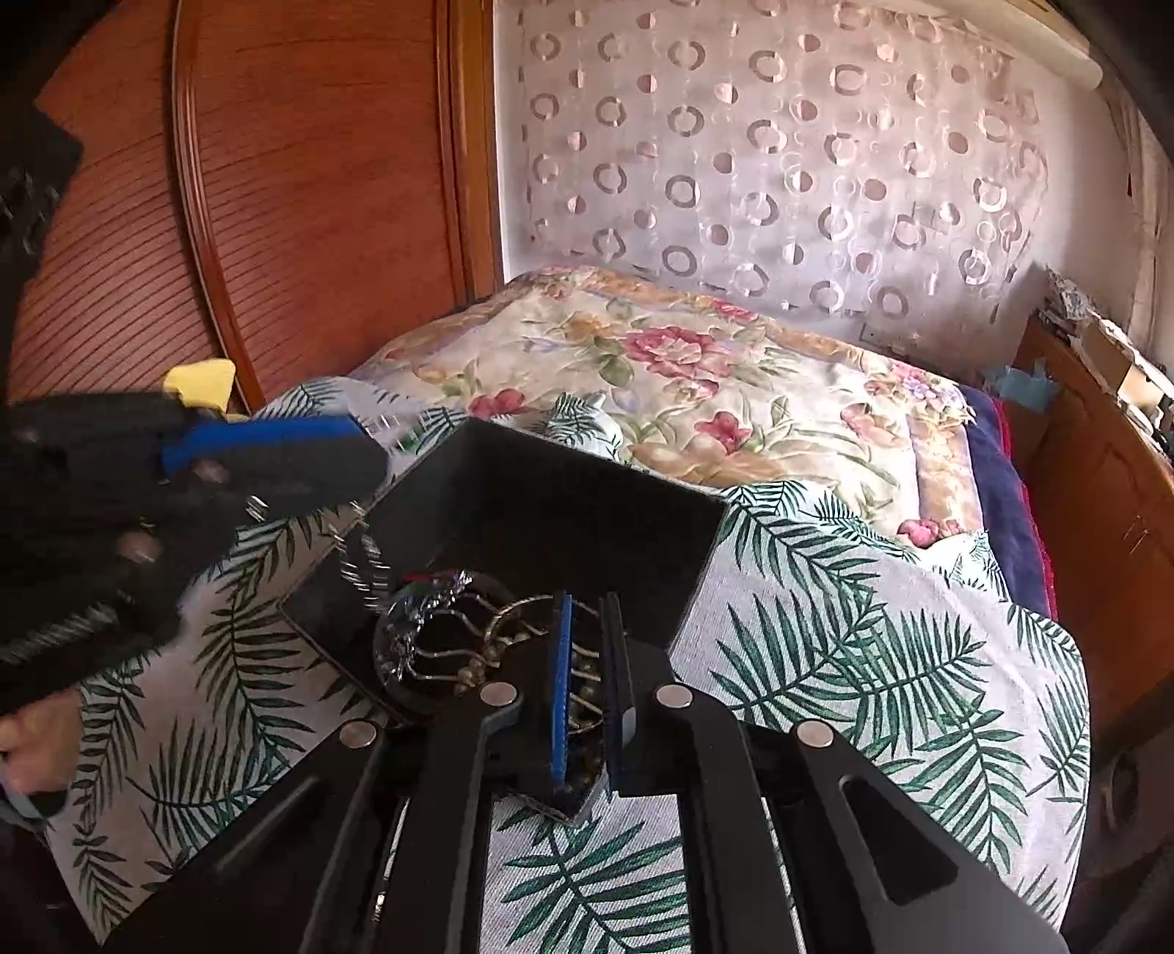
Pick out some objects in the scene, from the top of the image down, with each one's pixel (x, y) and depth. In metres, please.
floral bedspread: [706, 390], 0.849 m
black open box: [536, 515], 0.212 m

